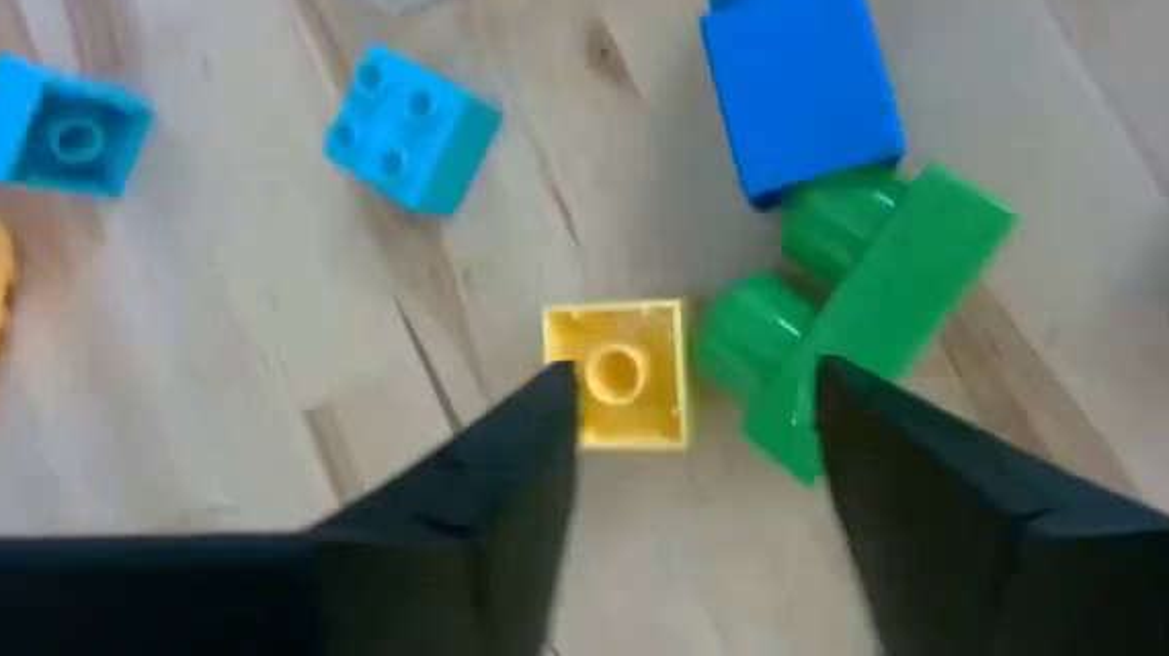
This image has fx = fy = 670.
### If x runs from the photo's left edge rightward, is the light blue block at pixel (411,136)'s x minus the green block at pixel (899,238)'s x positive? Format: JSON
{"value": "no"}

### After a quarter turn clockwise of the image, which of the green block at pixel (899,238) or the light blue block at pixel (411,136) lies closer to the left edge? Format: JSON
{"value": "the green block"}

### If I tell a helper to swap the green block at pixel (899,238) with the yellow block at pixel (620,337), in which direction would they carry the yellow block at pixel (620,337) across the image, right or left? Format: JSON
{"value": "right"}

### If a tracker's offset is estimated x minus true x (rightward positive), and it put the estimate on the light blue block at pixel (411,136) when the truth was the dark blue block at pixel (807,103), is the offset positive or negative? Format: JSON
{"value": "negative"}

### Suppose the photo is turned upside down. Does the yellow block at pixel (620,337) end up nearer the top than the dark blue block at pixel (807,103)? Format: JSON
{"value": "yes"}

